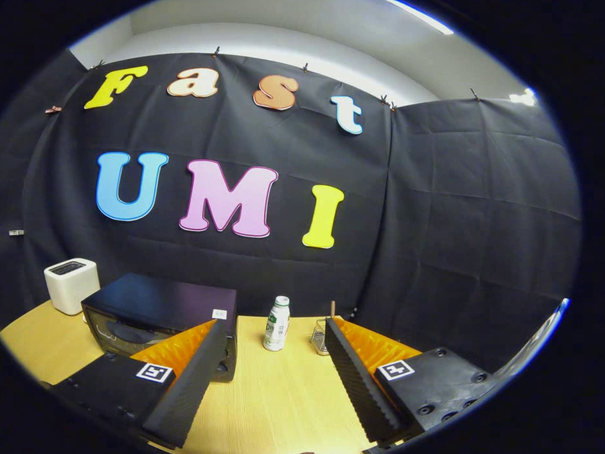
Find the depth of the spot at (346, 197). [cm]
104.0 cm

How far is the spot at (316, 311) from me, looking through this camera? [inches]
40.6 in

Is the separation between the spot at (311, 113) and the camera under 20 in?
no

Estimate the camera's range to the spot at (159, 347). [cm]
7.8 cm

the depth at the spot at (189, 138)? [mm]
723 mm

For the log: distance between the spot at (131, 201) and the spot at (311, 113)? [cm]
96.4 cm

